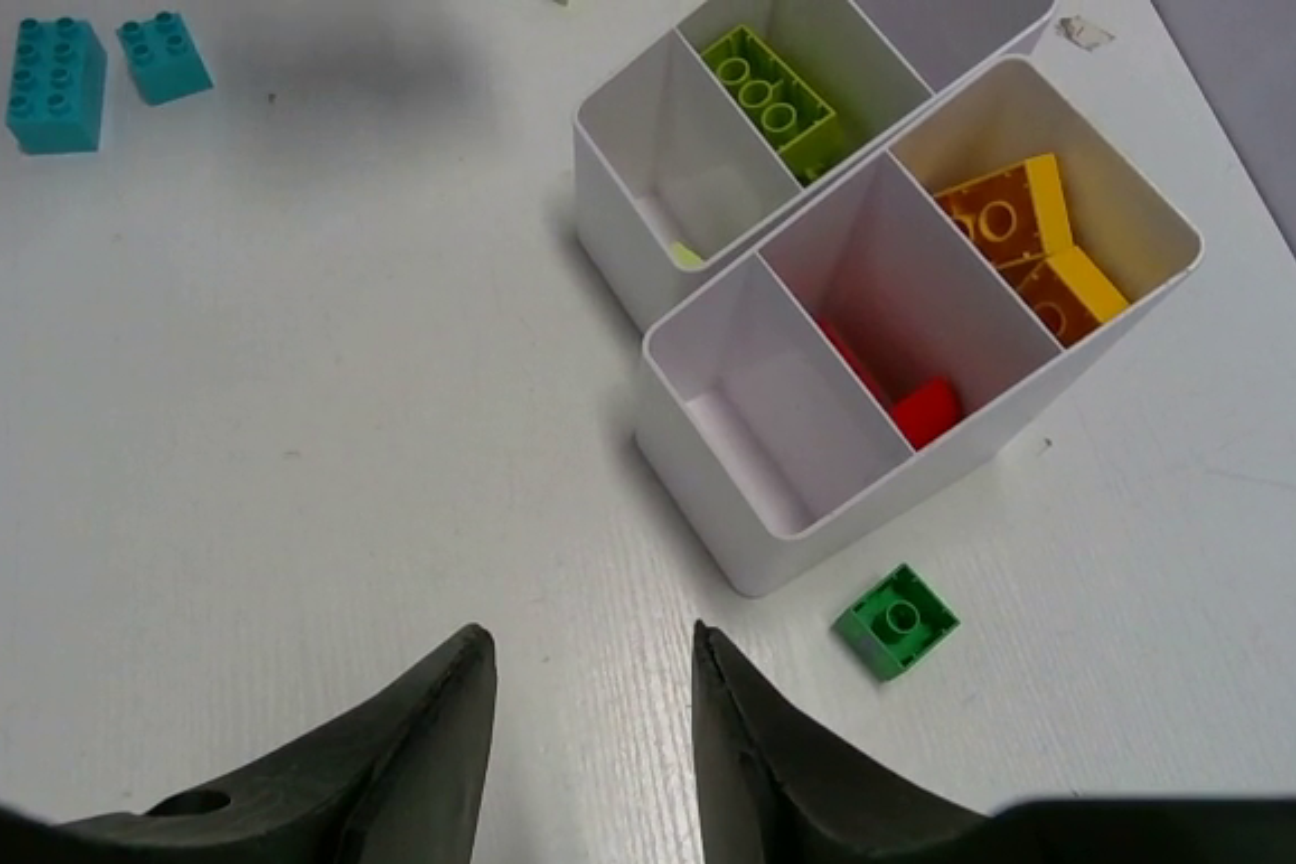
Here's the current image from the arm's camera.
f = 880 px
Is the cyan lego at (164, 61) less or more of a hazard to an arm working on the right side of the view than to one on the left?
Less

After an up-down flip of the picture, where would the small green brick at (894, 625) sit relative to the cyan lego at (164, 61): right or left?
Right

